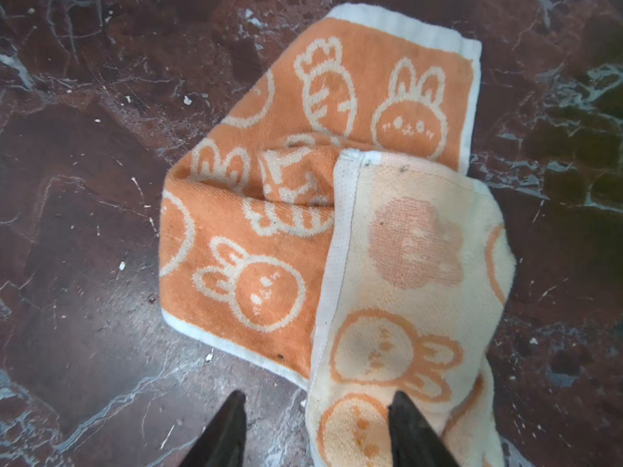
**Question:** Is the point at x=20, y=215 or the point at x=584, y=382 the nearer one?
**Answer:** the point at x=584, y=382

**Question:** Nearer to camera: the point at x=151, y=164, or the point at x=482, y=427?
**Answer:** the point at x=482, y=427

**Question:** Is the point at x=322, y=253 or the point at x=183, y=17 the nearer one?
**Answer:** the point at x=322, y=253

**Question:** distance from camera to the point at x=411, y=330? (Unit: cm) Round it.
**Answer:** 15 cm

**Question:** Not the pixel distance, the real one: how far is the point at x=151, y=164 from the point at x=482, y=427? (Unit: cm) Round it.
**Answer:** 25 cm

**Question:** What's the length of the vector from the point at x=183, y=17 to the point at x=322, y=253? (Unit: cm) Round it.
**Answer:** 19 cm

